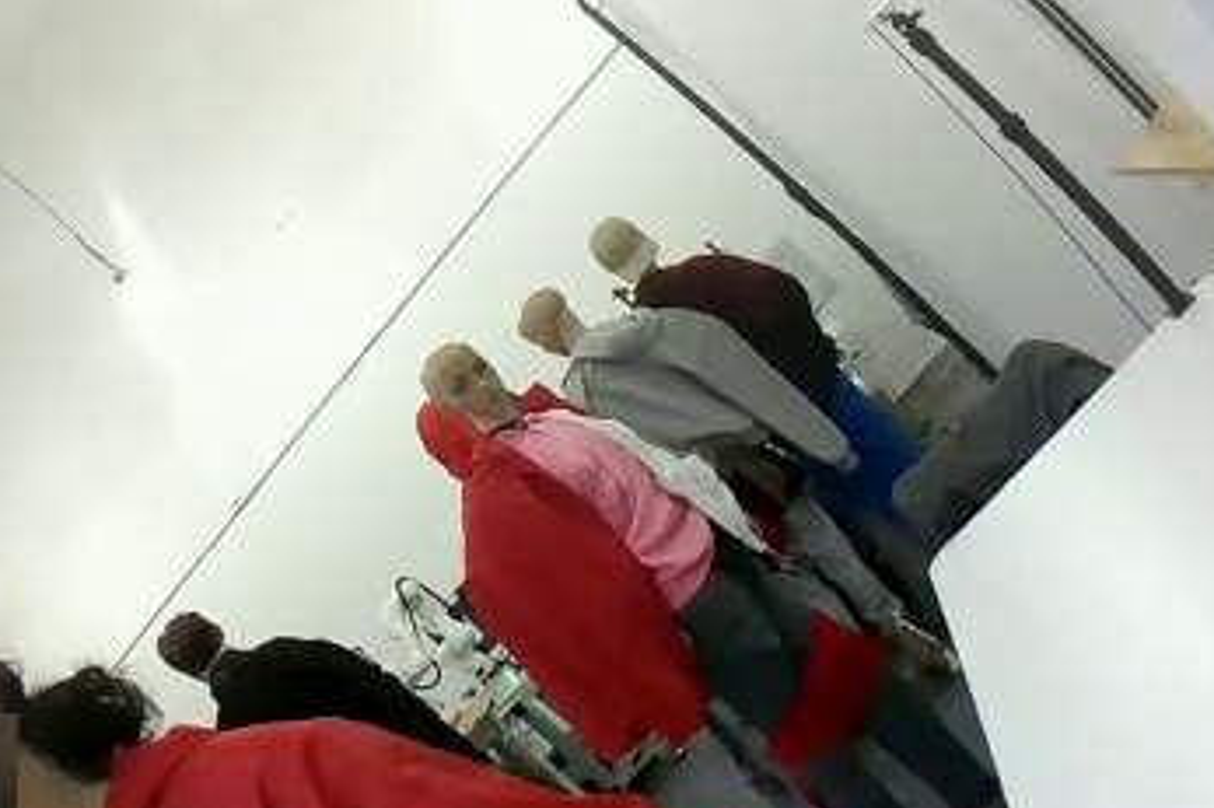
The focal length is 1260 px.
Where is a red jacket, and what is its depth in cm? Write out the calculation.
Position in the image: (561, 592)
Opposite edges: (490, 631), (610, 528)
Span in pixels = √((610 − 490)² + (631 − 528)²) = 158 px
Actual span ≈ 32.0 cm
Depth = focal length × actual span / span in pixels = 1260 × 32.0 / 158 = 255.2 cm
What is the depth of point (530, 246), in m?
5.323
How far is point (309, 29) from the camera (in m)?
5.243
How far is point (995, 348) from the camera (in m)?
3.319
